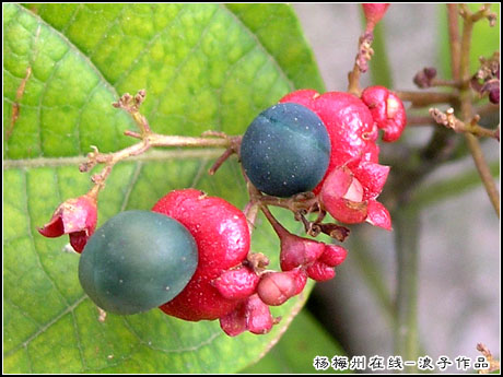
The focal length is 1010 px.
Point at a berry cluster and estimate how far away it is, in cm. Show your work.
Position in the image: (217, 234)
Endpoints: (92, 299), (404, 126)
Size in the image = √((404 − 92)² + (299 − 126)²) = 357 px
Physical size ≈ 2.8 cm
Depth = focal length × physical size ÷ size in the image = 1010 × 2.8 ÷ 357 = 7.9 cm
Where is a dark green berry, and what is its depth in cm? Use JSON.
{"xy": [137, 262], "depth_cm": 7.3}
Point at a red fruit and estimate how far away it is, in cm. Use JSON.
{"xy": [213, 255], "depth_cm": 7.9}
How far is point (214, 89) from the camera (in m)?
0.10
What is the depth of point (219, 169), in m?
0.10
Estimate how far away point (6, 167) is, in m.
0.10
